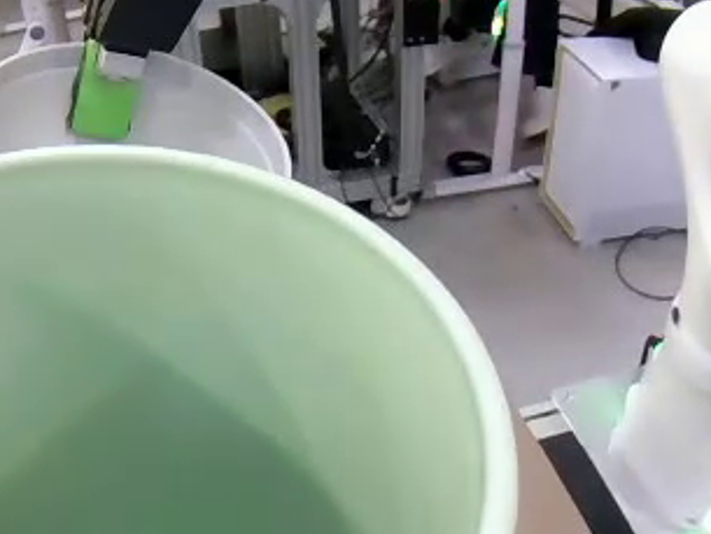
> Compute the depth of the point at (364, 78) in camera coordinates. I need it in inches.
Measured from the camera, the point at (364, 78) is 100.6 in away.
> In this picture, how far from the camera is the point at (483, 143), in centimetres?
The point at (483, 143) appears at a camera distance of 261.3 cm.
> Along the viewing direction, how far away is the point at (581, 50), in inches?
Measured from the camera, the point at (581, 50) is 80.9 in away.
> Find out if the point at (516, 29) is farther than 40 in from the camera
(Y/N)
Y
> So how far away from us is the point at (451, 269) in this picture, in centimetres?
The point at (451, 269) is at a depth of 215.9 cm.
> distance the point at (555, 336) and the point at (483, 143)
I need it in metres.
Going straight from the point at (555, 336) to the point at (483, 143) covers 0.831 m.
